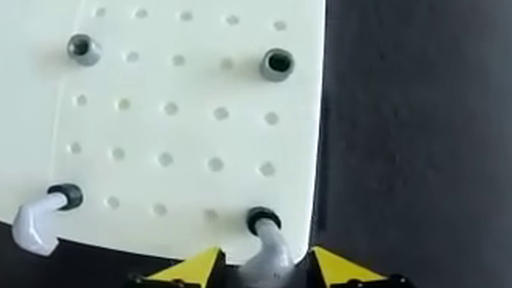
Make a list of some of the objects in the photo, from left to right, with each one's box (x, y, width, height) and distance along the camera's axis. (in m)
1. black cylindrical cap: [47, 184, 37, 28], 0.112 m
2. gray cylindrical tube: [67, 34, 34, 33], 0.115 m
3. gray cylindrical tube: [260, 48, 36, 35], 0.129 m

